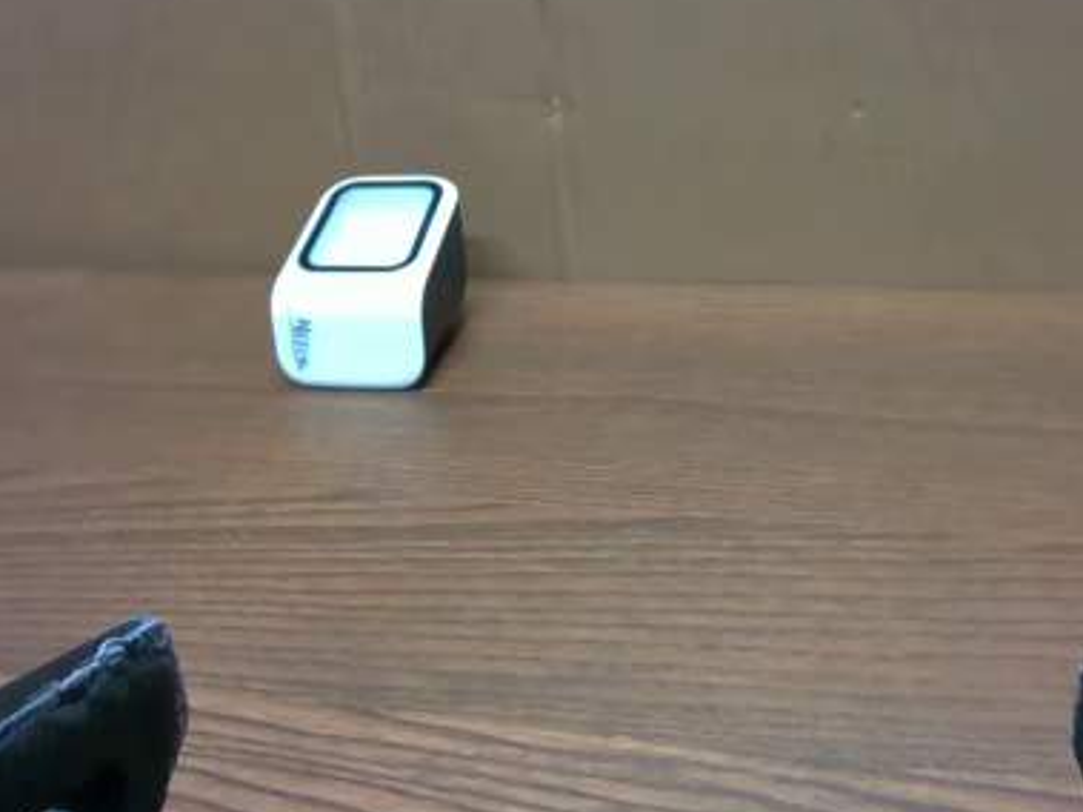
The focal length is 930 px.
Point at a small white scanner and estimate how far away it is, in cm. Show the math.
Position in the image: (367, 293)
Edges: (275, 281), (464, 281)
Size in pixels = 464 - 275 = 189 px
Actual size ≈ 11.0 cm
Distance from the camera = focal length × actual size / size in pixels = 930 × 11.0 / 189 = 54.1 cm
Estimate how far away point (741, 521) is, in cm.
40.6
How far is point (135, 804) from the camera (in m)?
0.09
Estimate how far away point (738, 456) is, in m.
0.45
